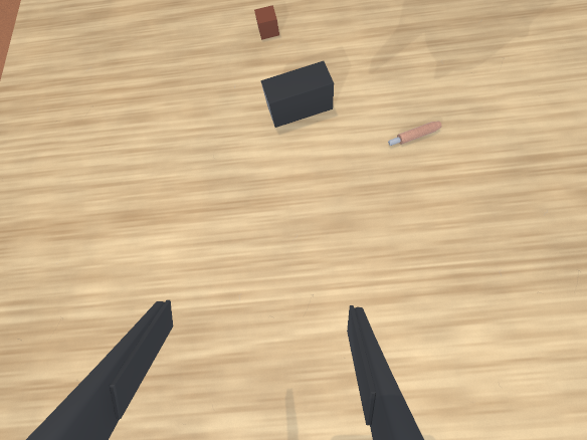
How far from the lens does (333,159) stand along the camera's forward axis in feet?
1.02

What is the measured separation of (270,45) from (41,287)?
1.090ft

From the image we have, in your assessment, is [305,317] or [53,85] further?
[53,85]

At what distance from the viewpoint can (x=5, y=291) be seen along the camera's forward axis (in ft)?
0.99

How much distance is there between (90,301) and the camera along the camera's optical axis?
293 mm

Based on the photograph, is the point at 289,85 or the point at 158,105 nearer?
the point at 289,85

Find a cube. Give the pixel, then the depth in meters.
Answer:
(266, 22), 0.341 meters

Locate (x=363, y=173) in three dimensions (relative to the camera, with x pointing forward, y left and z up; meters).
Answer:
(0.304, -0.067, 0.045)

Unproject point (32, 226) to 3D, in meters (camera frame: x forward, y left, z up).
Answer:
(0.320, 0.251, -0.006)

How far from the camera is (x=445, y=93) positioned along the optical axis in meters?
0.32

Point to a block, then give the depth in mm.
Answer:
(299,93), 288 mm

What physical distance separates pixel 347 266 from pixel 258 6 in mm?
320

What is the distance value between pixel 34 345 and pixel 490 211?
413 mm

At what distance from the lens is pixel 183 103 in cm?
34.5

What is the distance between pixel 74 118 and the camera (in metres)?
0.35

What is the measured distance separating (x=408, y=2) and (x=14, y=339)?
20.34 inches

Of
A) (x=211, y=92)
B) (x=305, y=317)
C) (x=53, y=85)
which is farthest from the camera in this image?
(x=53, y=85)

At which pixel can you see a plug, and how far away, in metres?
[415,133], 0.299 metres

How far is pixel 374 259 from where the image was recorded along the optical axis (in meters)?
0.28

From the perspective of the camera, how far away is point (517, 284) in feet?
0.86
